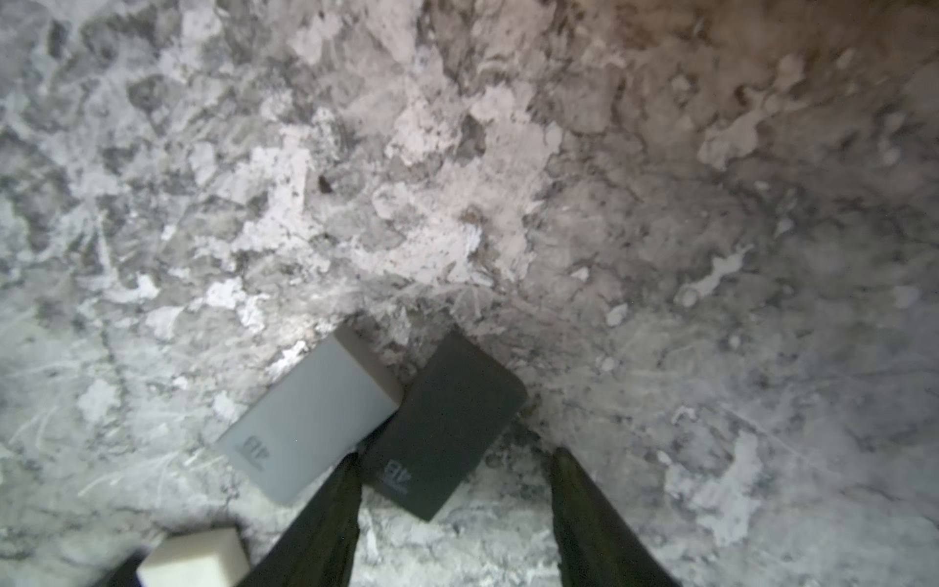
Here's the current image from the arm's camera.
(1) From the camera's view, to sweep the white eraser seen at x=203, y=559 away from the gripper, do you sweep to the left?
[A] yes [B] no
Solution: A
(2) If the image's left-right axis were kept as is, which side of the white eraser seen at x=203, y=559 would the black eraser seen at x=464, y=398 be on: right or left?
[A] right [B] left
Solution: A
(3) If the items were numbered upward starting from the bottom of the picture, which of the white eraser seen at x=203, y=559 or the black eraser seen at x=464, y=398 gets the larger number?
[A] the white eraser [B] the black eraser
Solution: B
